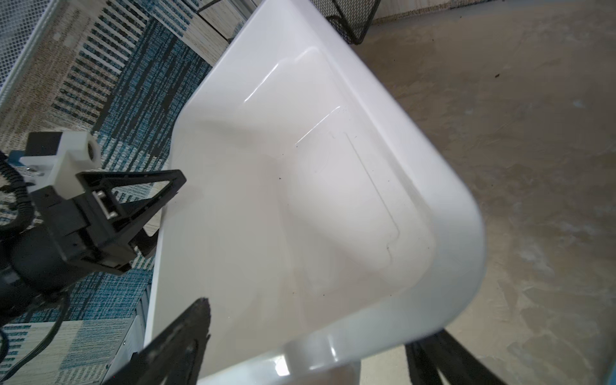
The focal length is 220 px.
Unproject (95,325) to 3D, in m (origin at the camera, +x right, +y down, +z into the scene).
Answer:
(-0.542, 0.331, 0.562)

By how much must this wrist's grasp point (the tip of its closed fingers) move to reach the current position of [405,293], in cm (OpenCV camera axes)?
(3.4, -1.8, -2.2)

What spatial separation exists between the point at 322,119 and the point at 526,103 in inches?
8.93

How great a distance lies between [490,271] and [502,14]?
27.6 cm

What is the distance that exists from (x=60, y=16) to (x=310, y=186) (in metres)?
0.517

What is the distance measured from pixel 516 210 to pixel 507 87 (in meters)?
0.125

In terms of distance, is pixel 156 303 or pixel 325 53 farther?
pixel 156 303

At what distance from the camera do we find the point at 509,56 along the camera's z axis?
23.5 centimetres

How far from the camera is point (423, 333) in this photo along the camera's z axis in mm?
67

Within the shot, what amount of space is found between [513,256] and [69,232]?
1.177ft

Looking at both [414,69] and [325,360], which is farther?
[414,69]

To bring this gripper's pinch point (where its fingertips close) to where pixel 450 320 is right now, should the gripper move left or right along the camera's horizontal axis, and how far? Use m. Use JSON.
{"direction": "right", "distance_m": 0.045}

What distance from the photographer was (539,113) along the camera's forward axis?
203 mm

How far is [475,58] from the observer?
25.5 cm

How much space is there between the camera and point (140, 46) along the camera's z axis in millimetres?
452

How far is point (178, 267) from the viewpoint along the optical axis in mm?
202

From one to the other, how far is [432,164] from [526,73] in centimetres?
24.8

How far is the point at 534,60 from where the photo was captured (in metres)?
0.219

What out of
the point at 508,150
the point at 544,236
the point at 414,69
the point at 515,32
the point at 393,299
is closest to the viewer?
the point at 393,299

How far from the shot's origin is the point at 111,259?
196mm

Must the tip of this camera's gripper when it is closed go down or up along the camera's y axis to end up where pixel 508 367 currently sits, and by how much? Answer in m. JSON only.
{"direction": "down", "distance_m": 0.078}

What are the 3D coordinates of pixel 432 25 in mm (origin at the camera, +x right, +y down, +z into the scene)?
(182, -219, 309)

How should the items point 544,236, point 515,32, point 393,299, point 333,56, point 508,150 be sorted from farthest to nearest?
point 515,32
point 508,150
point 544,236
point 333,56
point 393,299

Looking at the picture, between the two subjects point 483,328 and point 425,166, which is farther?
point 483,328

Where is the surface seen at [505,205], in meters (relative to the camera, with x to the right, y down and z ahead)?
(0.183, 0.013, 0.197)

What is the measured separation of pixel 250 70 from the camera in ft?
0.918

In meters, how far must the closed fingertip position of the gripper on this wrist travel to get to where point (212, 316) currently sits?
0.143
